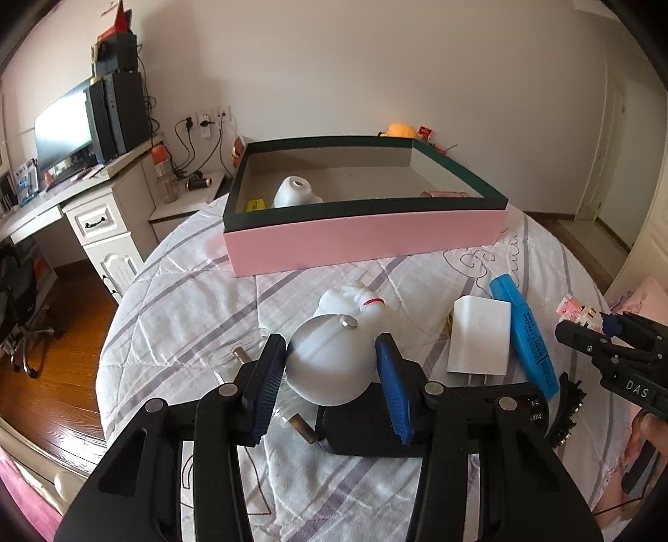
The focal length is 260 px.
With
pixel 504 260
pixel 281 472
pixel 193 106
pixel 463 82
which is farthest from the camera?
pixel 463 82

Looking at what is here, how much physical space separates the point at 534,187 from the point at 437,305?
2.295 m

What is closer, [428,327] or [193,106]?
[428,327]

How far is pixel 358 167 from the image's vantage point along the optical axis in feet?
1.272

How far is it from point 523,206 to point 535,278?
217.4cm

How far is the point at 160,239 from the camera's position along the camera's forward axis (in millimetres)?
936

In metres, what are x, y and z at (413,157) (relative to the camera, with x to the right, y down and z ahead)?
(0.146, -0.198, 0.387)

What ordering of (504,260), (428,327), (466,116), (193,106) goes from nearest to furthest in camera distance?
(428,327), (504,260), (193,106), (466,116)

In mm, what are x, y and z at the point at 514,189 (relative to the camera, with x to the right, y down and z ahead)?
(1466, -670, 1552)

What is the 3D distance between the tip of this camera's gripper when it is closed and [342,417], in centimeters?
4.2

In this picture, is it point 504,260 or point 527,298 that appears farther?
point 504,260

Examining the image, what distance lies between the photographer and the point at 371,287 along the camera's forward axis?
19.9 centimetres

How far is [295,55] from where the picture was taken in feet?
2.774

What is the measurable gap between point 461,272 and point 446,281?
0.074ft

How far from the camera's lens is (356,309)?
13.0 centimetres

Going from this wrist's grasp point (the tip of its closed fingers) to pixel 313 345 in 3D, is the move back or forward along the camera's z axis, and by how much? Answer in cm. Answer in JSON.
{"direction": "back", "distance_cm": 2.7}

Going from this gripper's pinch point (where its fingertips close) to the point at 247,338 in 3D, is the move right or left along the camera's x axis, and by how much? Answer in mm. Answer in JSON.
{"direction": "left", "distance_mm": 53}

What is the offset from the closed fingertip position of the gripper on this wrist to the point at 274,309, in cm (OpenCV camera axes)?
(-3.8, -1.0, 5.2)

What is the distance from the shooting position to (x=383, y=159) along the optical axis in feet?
1.283

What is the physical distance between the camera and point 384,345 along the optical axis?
10.0 centimetres

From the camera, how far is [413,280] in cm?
20.6

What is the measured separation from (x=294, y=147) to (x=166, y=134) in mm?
1072

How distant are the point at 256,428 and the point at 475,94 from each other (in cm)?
173.4

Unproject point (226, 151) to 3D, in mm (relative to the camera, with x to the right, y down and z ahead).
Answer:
(-495, -605, 1093)

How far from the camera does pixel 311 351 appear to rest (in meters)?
0.103

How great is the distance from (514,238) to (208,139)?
127.3 centimetres

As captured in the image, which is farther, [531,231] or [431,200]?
[531,231]
